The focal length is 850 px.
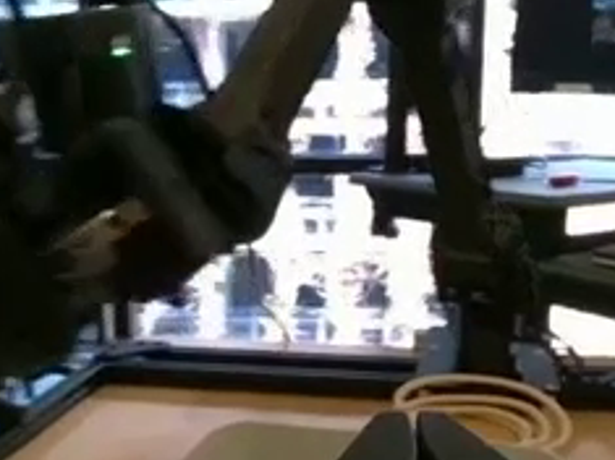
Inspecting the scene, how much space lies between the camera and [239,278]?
11.122 ft

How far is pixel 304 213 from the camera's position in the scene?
3322 mm

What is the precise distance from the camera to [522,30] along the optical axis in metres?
1.105

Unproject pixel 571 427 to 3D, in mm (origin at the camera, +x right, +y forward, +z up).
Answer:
(221, 693, -166)

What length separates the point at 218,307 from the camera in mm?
3404

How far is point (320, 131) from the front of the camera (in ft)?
10.739

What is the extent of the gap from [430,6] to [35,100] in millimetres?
317

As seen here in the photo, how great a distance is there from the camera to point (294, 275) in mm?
3368

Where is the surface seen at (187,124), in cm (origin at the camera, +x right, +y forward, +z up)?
(-6.1, 43.7, 5.3)

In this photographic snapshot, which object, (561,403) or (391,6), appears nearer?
(391,6)

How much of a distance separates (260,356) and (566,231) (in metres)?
0.489

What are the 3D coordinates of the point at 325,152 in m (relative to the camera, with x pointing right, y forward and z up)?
(0.071, 3.280, 0.289)

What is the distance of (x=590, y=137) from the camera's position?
3.040 metres

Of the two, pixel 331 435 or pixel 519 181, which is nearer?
pixel 331 435

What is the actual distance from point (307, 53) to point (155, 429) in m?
0.349

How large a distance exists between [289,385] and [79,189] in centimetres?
49.9

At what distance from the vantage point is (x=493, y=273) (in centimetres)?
71.9

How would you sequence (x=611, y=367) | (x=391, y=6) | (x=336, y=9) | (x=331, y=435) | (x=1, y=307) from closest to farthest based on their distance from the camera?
(x=1, y=307), (x=331, y=435), (x=336, y=9), (x=391, y=6), (x=611, y=367)

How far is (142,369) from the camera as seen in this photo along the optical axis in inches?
32.05

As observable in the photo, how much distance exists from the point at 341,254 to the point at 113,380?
8.272 feet

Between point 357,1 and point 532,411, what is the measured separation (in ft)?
1.182

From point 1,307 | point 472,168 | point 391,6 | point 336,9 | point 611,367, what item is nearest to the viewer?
point 1,307
